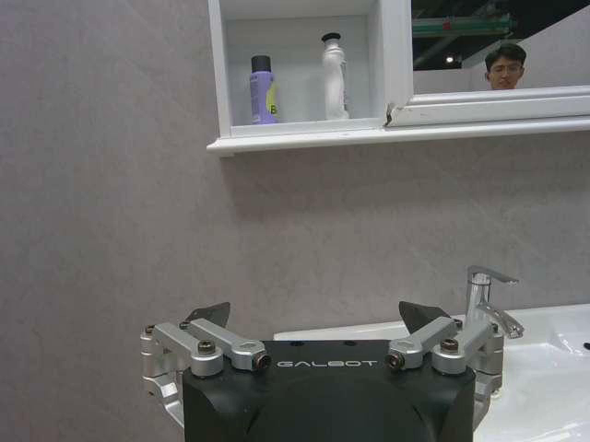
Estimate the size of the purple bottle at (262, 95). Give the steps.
Physical size ≈ 11.7 cm
Edge pixels: (260, 55), (265, 124)
Size in pixels = √((265 − 260)² + (124 − 55)²) = 69 px
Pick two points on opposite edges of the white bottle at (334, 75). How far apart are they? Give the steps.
Physical size ≈ 14.5 cm
Edge pixels: (332, 32), (337, 119)
Size in pixels = √((337 − 332)² + (119 − 32)²) = 87 px
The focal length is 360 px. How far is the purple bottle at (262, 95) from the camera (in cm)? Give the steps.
Depth = focal length × physical size / size in pixels = 360 × 11.7 / 69 = 61.0 cm
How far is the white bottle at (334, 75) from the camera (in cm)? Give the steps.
Depth = focal length × physical size / size in pixels = 360 × 14.5 / 87 = 60.0 cm
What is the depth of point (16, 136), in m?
0.67
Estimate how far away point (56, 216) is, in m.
0.69
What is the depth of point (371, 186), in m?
0.71
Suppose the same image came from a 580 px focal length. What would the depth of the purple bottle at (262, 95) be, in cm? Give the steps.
Depth = focal length × physical size / size in pixels = 580 × 11.7 / 69 = 98.3 cm
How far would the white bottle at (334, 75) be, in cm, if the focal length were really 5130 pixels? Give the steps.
Depth = focal length × physical size / size in pixels = 5130 × 14.5 / 87 = 855.0 cm
